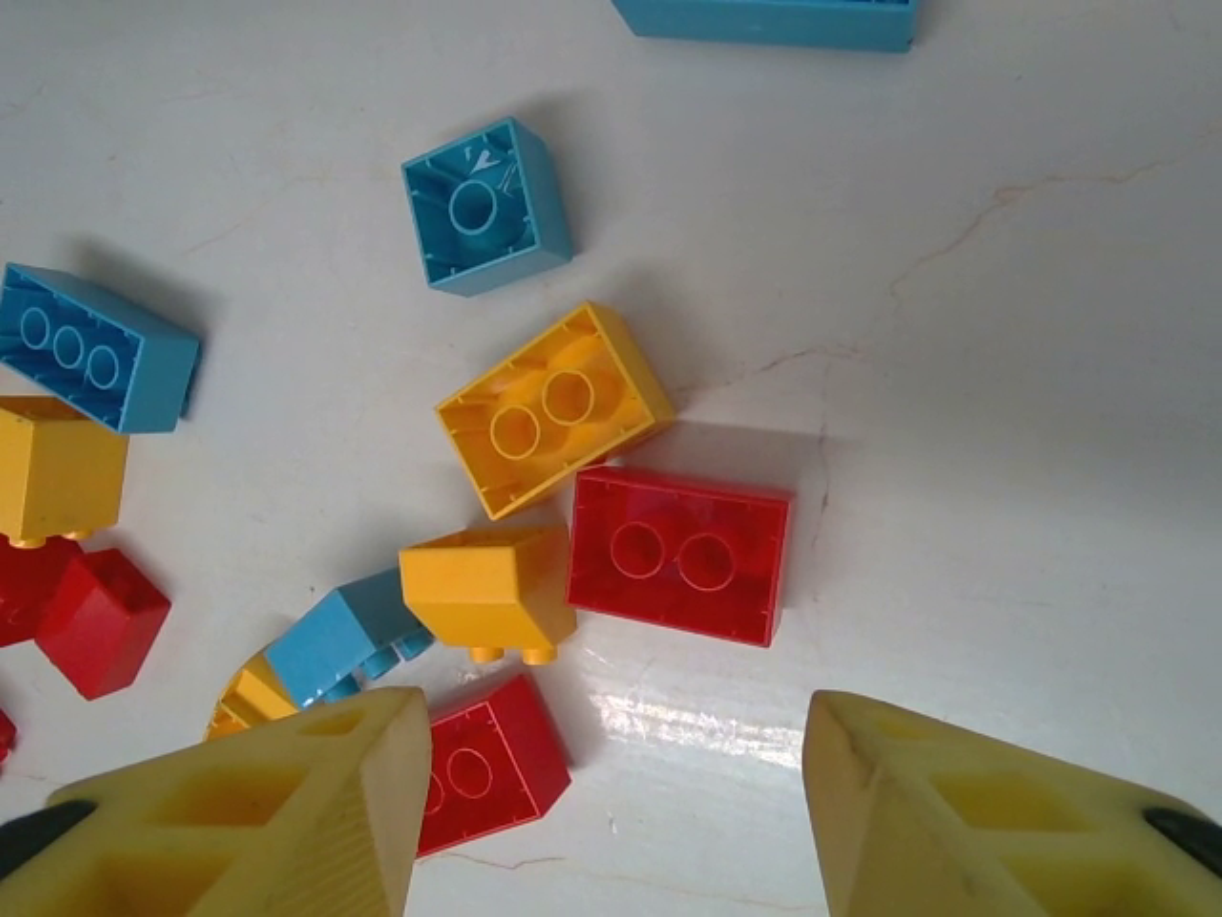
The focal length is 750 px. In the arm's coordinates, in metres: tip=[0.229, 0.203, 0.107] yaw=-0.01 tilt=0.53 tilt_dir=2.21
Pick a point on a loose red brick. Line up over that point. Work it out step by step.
Loose red brick: at (678, 554)
Where the gripper would land: (730, 598)
Error right in the picture ~ -0.012 m
Error up in the picture ~ 0.009 m
Picture right, in the arm's axes = (cos(yaw), sin(yaw)) = (cos(-0.01), sin(-0.01)) = (1.000, -0.010)
Picture up, in the arm's axes = (-sin(yaw), cos(yaw)) = (0.010, 1.000)
Move = error right * picture right + error up * picture up = -0.012 * (1.000, -0.010) + 0.009 * (0.010, 1.000) = (-0.012, 0.009) m
Goal = tip + move = (0.229, 0.203) + (-0.012, 0.009) = (0.217, 0.212) m
Distance to move = sqrt((-0.012)**2 + 0.009**2) = 0.015 m
Already lined up (within 0.02 m)? 0.015 < 0.02, so yes
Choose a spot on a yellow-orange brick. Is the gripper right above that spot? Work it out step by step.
Yellow-orange brick: at (554, 407)
Where the gripper would land: (730, 598)
Error right in the picture ~ -0.041 m
Error up in the picture ~ 0.041 m
Picture right, in the arm's axes = (cos(yaw), sin(yaw)) = (cos(-0.01), sin(-0.01)) = (1.000, -0.010)
Picture up, in the arm's axes = (-sin(yaw), cos(yaw)) = (0.010, 1.000)
Move = error right * picture right + error up * picture up = -0.041 * (1.000, -0.010) + 0.041 * (0.010, 1.000) = (-0.041, 0.041) m
Goal = tip + move = (0.229, 0.203) + (-0.041, 0.041) = (0.188, 0.244) m
Distance to move = sqrt((-0.041)**2 + 0.041**2) = 0.058 m
Lined up (within 0.02 m)? 0.058 >= 0.02, so no
